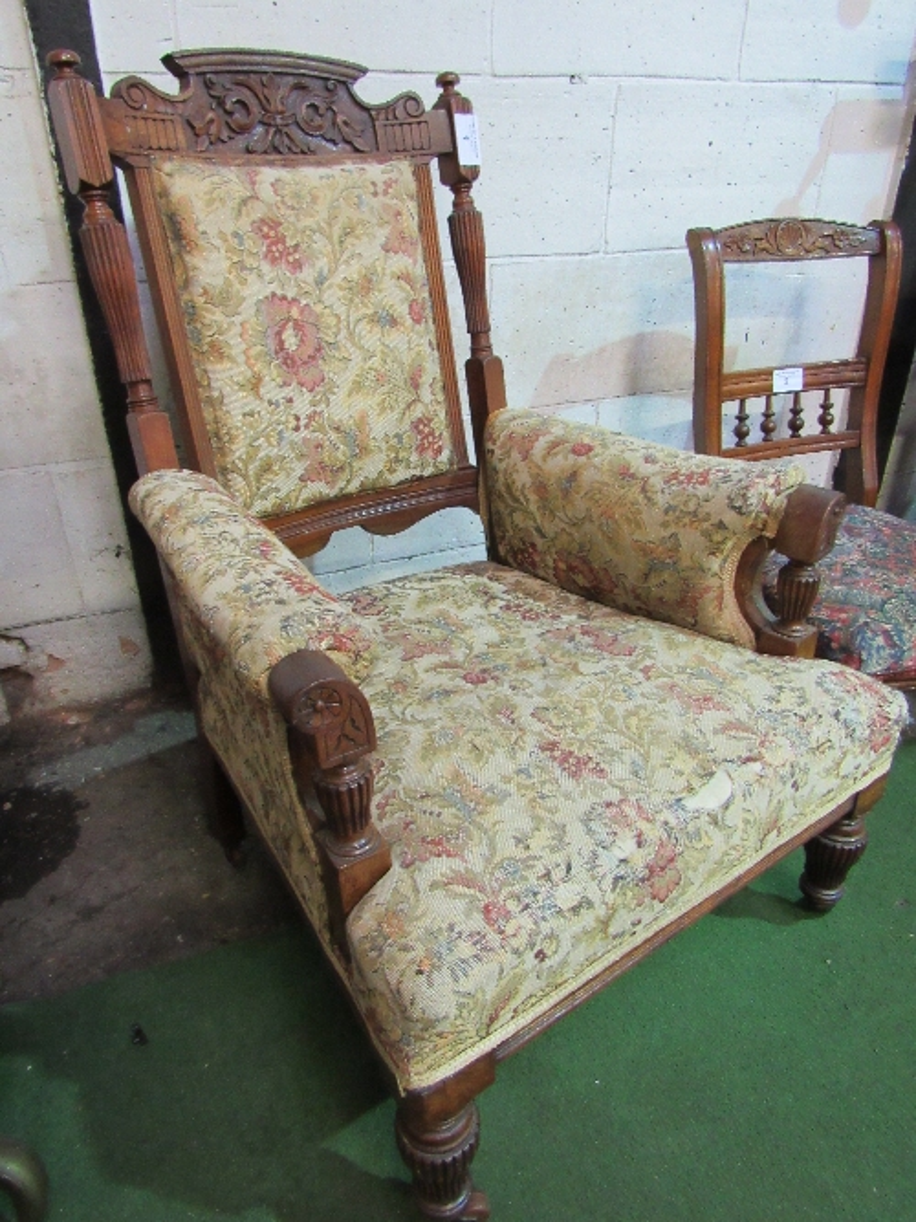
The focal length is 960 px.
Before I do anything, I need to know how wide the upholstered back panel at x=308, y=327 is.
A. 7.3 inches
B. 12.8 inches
B.

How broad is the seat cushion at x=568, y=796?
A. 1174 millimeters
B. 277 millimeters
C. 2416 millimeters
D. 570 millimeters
D.

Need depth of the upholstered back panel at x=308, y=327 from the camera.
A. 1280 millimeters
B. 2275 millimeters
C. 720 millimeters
A.

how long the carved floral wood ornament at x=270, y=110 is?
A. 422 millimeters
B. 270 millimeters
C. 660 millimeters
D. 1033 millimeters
A.

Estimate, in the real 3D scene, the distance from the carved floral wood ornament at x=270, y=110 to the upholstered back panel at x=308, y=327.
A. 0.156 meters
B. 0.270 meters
B.

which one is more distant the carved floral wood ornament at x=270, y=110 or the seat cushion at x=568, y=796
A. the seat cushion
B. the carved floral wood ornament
B.

